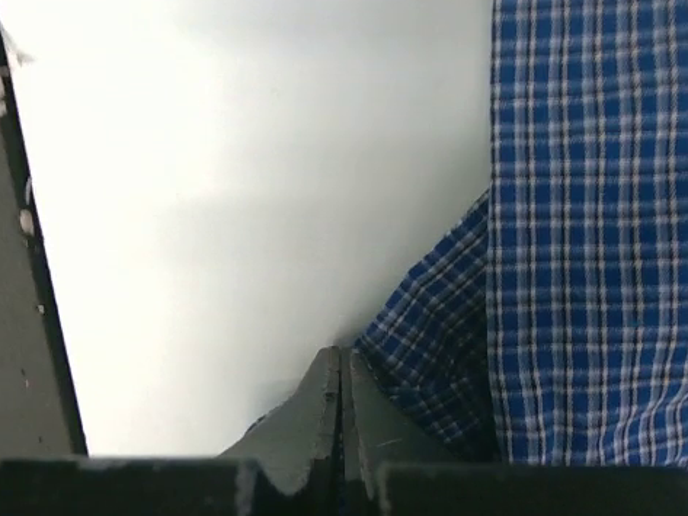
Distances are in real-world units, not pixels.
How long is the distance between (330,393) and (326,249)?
0.044 metres

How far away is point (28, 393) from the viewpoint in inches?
5.88

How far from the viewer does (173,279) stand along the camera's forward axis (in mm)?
142

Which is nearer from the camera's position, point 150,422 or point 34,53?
point 34,53

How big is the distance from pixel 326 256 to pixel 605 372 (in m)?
0.069

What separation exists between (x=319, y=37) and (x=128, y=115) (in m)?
0.045

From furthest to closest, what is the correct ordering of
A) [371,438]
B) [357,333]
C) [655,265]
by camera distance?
[357,333] → [655,265] → [371,438]

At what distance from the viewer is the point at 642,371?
0.388 ft

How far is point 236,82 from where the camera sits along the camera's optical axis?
0.413 ft

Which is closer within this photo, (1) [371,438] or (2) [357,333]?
(1) [371,438]

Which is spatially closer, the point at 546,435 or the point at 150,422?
the point at 546,435

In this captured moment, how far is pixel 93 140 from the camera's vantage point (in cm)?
12.8

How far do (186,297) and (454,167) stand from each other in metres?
0.074

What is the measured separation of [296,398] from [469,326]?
51 millimetres

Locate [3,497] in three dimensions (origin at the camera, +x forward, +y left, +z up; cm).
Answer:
(3.3, 2.0, -1.4)

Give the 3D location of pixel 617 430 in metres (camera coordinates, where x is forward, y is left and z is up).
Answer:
(0.121, -0.060, -0.038)

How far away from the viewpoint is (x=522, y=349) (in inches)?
4.82

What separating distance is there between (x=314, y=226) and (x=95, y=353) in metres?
0.068

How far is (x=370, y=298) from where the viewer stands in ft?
0.483

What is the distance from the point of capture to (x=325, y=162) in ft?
0.438

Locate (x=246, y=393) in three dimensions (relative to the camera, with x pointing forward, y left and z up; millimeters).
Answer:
(156, 27, -38)

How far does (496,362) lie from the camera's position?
0.124 metres

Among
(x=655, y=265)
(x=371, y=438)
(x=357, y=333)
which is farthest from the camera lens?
(x=357, y=333)
